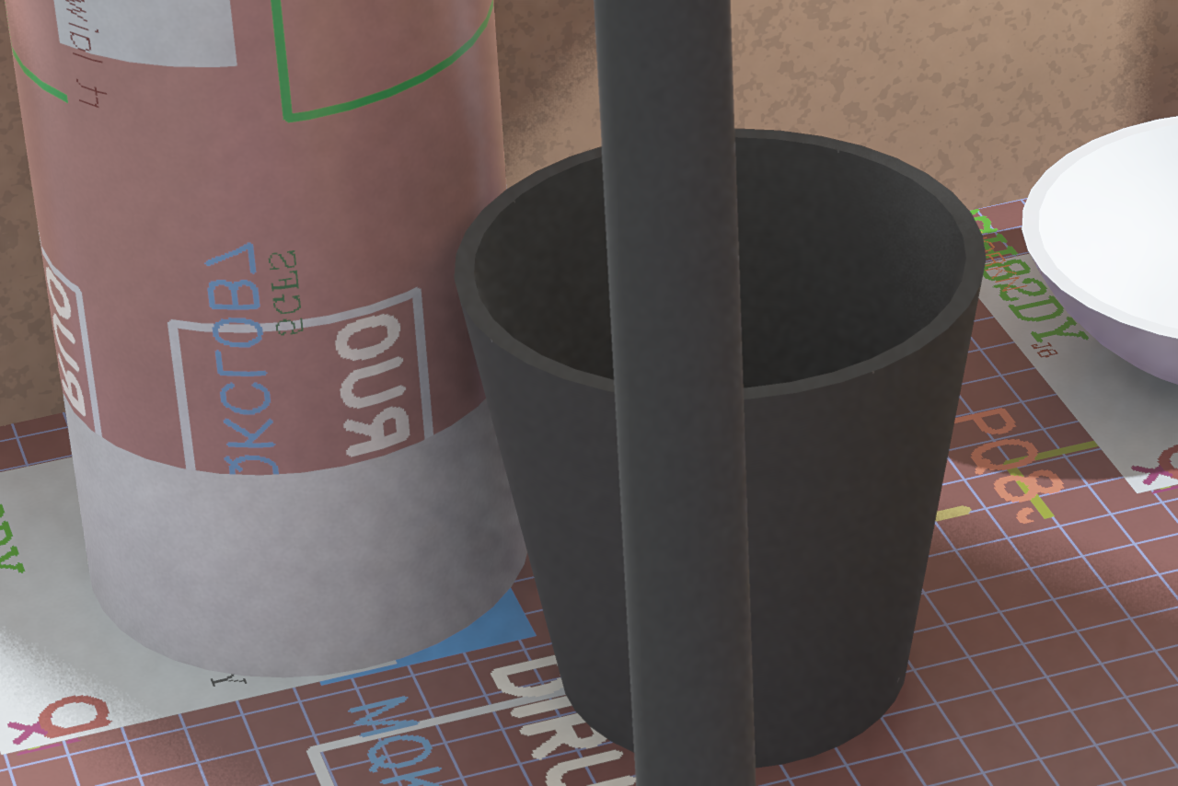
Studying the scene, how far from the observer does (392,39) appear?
1.862 feet

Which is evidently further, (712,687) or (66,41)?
(66,41)

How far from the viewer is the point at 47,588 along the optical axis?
2.119 ft

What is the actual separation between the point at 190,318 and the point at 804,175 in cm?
10.1

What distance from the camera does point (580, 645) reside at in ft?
1.944

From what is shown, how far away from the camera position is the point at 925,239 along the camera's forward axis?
0.594 meters

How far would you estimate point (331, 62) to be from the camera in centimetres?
56.4

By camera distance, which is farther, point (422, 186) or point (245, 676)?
point (245, 676)

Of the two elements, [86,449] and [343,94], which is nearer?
[343,94]

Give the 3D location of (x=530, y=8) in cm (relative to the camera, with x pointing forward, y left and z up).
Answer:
(68.3, 1.1, 6.9)

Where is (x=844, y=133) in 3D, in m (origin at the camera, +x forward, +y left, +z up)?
(0.719, -0.048, 0.049)

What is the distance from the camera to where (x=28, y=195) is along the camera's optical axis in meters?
0.668

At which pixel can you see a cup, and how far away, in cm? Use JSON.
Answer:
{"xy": [810, 443], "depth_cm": 55.2}

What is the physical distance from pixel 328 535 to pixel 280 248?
54mm

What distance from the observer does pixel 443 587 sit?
2.043 ft

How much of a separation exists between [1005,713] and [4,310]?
0.197 meters

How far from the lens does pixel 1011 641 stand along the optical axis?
2.033 feet

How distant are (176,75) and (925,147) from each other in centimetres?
20.7
